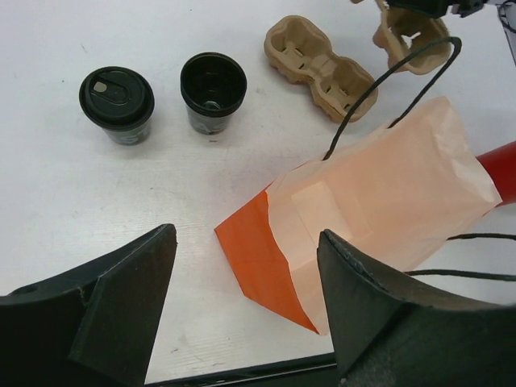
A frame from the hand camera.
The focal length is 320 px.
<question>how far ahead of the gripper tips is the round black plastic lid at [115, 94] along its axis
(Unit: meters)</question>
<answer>0.265 m.</answer>
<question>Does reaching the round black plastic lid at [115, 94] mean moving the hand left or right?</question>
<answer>Left.</answer>
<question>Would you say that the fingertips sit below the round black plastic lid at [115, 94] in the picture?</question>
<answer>Yes.</answer>
